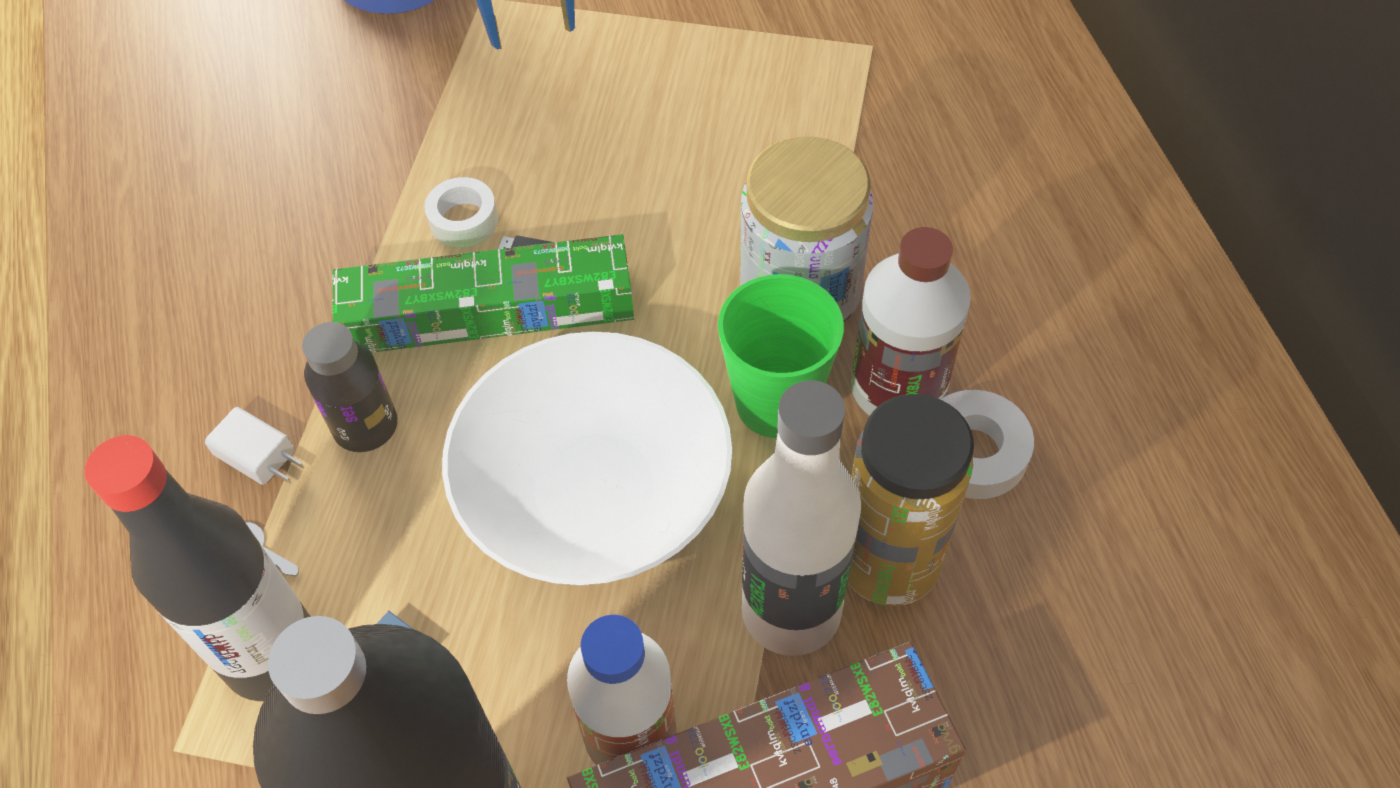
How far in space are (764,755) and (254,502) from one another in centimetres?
37.7

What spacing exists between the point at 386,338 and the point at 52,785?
0.783m

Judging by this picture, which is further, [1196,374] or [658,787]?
[1196,374]

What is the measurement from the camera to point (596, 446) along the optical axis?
0.853 metres

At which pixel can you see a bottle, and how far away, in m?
(372,713), 0.477 m

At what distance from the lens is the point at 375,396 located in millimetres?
823

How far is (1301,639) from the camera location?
781 millimetres

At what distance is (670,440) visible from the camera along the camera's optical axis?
2.775 ft

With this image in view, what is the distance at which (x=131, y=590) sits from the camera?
0.812m

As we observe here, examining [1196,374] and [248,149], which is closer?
[1196,374]

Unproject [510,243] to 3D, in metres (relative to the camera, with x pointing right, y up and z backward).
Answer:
(-0.134, 0.107, -0.939)

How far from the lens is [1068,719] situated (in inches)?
29.85

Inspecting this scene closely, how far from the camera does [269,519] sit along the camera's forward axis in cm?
83.4

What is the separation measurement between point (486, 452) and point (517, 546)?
6.8 cm

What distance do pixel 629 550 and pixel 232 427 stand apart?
0.269 metres

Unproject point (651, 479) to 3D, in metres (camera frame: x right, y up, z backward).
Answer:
(-0.031, -0.054, -0.839)

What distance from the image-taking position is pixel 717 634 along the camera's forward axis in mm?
788

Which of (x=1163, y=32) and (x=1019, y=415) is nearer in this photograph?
(x=1019, y=415)
